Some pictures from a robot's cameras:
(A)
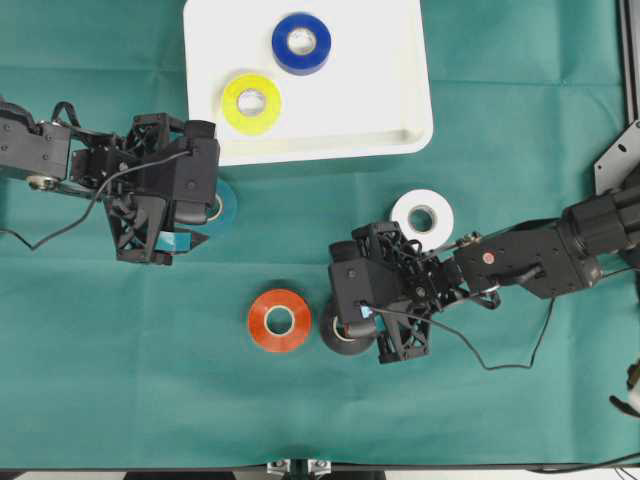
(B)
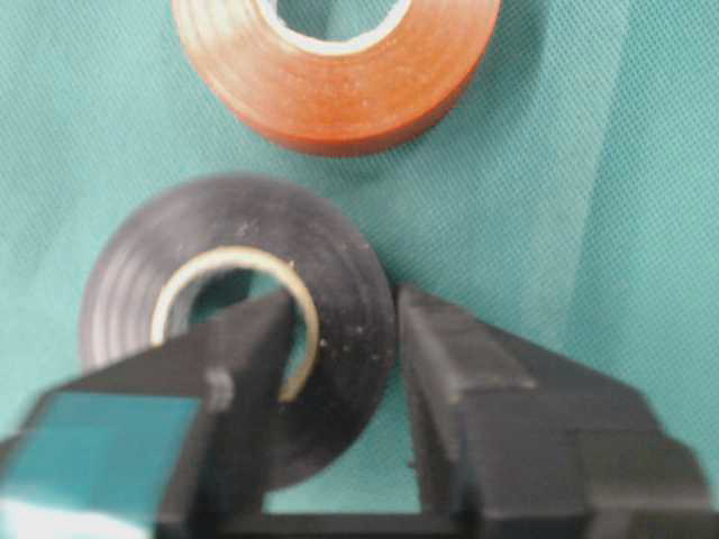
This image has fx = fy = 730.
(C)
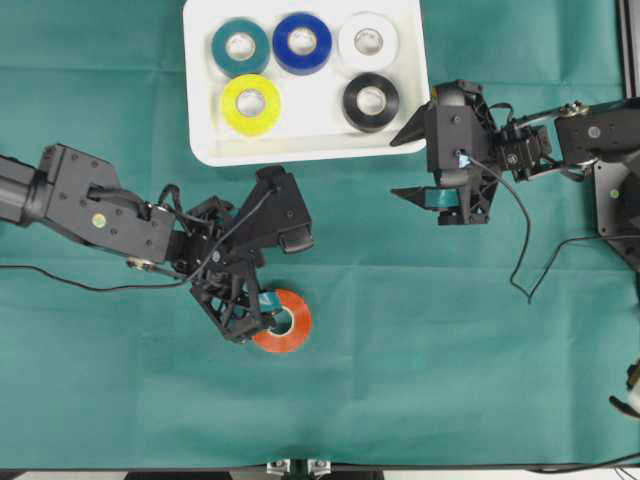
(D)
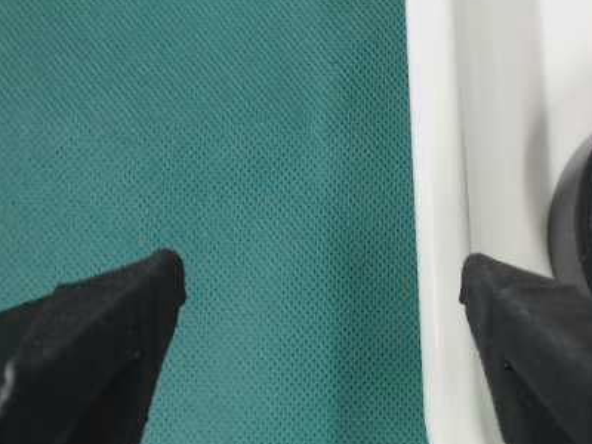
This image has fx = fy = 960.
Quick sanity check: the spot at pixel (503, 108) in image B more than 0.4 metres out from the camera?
No.

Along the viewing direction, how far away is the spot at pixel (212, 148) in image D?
0.232 metres.

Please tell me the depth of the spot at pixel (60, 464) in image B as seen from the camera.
0.077 metres.

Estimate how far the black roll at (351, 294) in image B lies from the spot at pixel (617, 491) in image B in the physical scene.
0.086 metres.

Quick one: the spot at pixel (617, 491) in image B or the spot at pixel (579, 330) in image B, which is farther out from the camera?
The spot at pixel (579, 330) in image B.

